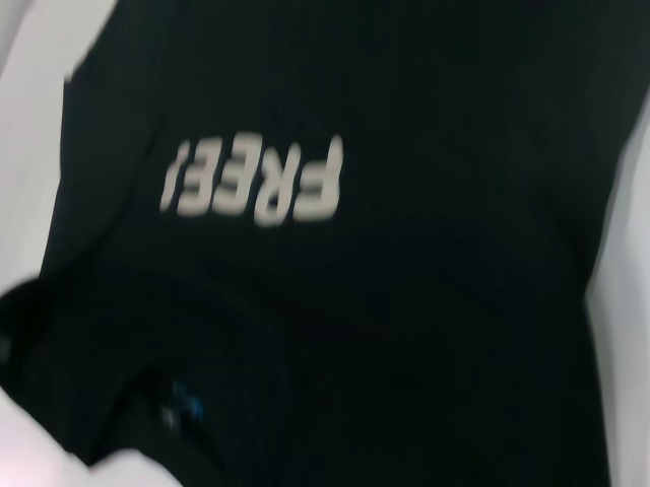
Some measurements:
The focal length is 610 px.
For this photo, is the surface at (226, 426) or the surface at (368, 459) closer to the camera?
the surface at (368, 459)
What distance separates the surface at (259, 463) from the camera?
around 0.340 m
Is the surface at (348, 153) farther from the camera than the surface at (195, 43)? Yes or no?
no
